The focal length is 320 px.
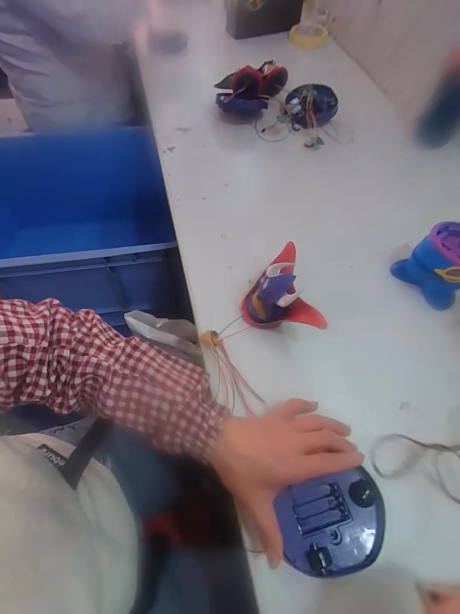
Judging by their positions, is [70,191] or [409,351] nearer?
[409,351]

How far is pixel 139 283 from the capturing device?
0.679 meters

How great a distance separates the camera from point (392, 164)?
0.678 meters

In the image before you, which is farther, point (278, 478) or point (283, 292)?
point (283, 292)

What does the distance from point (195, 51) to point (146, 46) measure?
0.437 ft

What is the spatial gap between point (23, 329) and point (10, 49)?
77.9 cm

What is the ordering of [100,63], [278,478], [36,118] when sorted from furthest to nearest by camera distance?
[36,118] → [100,63] → [278,478]

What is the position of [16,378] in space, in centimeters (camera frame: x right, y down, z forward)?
(-18.9, 6.4, 27.2)

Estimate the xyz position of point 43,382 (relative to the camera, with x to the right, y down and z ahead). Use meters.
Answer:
(-0.174, 0.071, 0.287)

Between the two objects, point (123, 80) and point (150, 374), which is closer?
point (150, 374)

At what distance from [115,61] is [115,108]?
121 millimetres

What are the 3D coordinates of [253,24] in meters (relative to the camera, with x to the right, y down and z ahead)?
(0.063, -0.782, 0.903)

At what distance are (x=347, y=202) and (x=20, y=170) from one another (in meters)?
0.833

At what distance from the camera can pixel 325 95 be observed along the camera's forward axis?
27.04 inches

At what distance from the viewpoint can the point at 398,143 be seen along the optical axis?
674mm

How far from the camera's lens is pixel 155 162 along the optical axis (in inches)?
32.49

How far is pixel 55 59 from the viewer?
27.83 inches

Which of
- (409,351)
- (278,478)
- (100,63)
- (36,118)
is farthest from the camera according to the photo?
(36,118)

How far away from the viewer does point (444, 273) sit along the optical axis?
434 millimetres

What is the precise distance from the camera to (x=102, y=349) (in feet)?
0.995

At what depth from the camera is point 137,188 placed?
2.978ft

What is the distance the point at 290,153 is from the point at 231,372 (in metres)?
0.498

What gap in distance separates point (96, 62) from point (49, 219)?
17.13 inches
